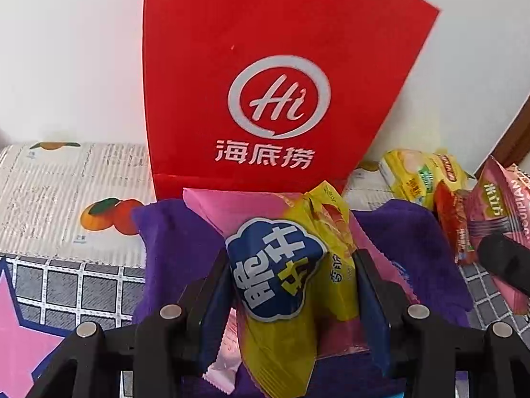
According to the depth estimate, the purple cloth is 27 cm from the camera.
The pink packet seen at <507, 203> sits 11 cm from the camera.
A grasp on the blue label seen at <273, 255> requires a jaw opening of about 3 cm.
